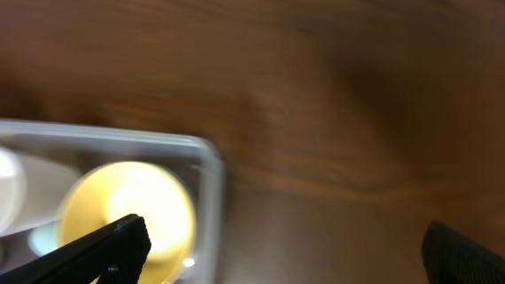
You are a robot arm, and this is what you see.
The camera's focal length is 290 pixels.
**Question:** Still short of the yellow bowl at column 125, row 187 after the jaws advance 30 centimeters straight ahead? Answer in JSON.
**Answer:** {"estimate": false}

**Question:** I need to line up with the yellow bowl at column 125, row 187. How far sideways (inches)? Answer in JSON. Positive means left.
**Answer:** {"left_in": 5.7}

